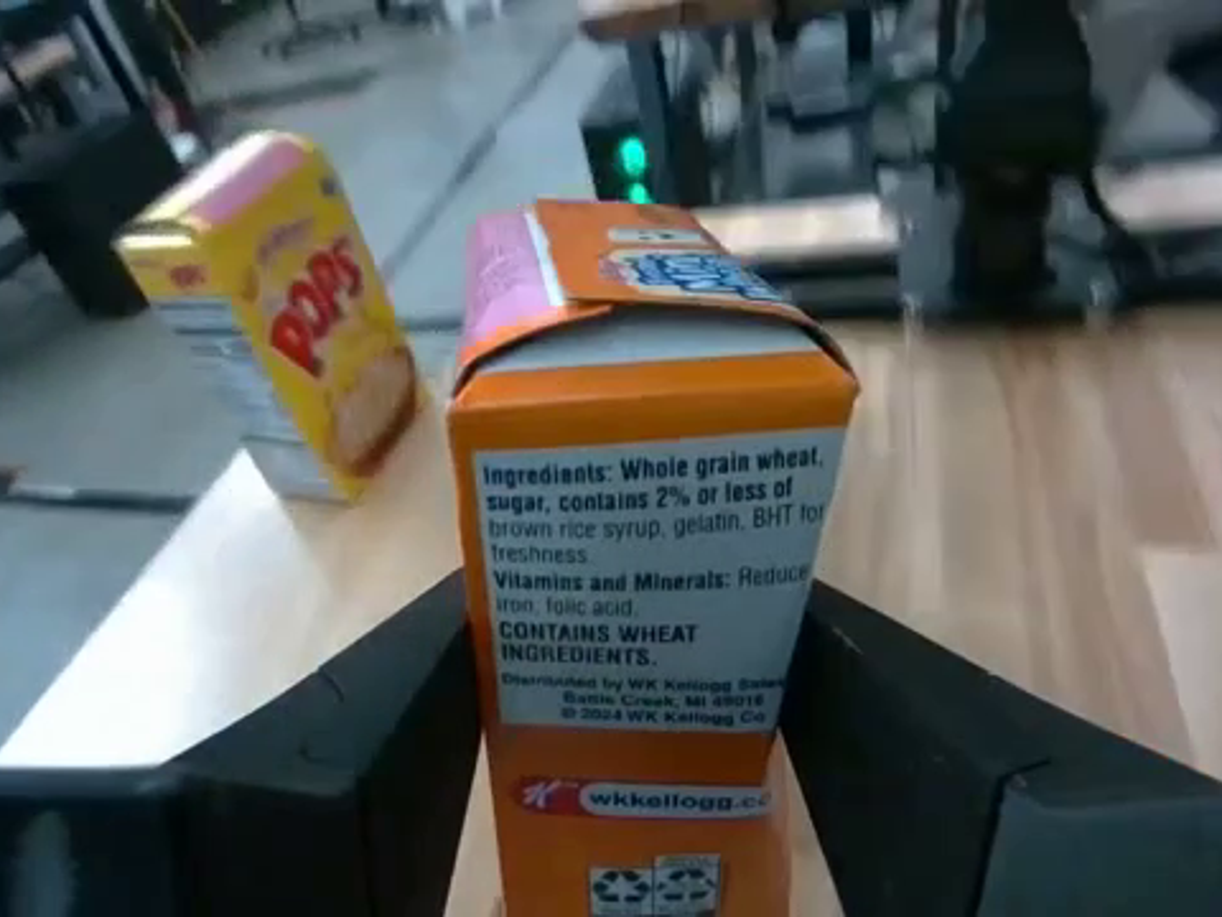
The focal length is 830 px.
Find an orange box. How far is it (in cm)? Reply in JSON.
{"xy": [655, 390], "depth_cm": 7.6}
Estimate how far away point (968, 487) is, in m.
0.451
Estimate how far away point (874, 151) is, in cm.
209.8
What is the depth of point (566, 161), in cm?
316.9
